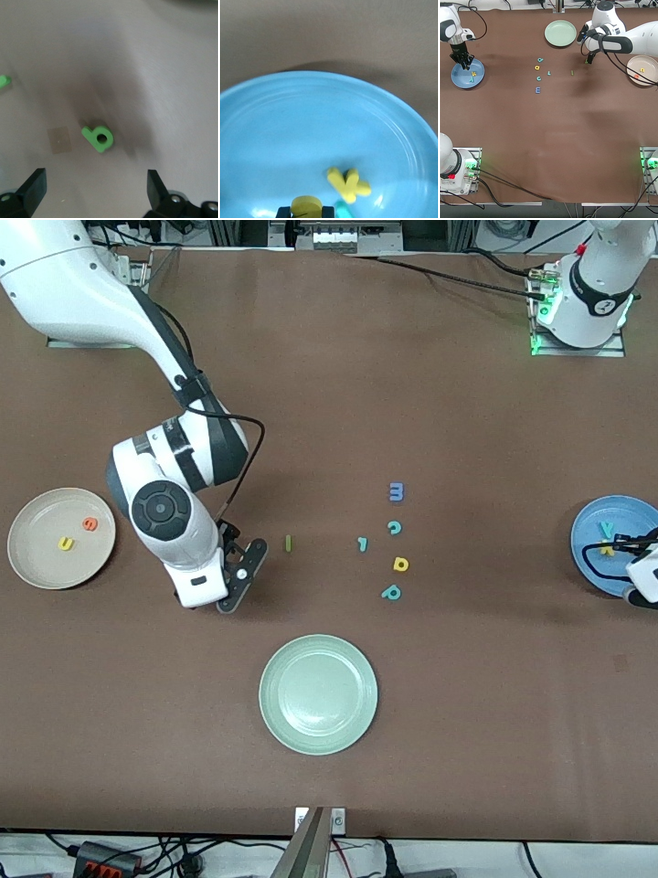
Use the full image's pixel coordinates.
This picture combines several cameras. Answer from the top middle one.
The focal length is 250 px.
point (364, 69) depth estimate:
17 cm
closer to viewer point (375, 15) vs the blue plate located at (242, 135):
point (375, 15)
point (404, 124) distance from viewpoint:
17 cm
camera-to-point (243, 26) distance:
15 cm
